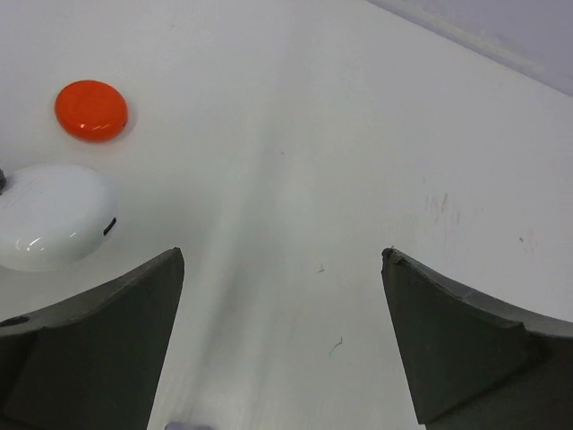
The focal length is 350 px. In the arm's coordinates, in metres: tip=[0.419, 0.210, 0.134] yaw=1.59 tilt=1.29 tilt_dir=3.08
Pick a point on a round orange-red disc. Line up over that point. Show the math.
Round orange-red disc: pixel (90, 107)
Going straight down, the gripper lands at: (239, 298)
Offset right in the picture ~ -0.120 m
Offset up in the picture ~ 0.127 m
Picture right, in the arm's axes = (cos(yaw), sin(yaw)) = (cos(1.59), sin(1.59)) = (-0.019, 1.000)
Picture up, in the arm's axes = (-sin(yaw), cos(yaw)) = (-1.000, -0.019)
Move = offset right * picture right + offset up * picture up = -0.120 * (-0.019, 1.000) + 0.127 * (-1.000, -0.019) = (-0.125, -0.122) m
Target = tip + move = (0.419, 0.210) + (-0.125, -0.122) = (0.294, 0.088) m
Length of the move = sqrt((-0.125)**2 + (-0.122)**2) = 0.175 m
Already lined up (within 0.02 m)? 0.175 >= 0.02, so no
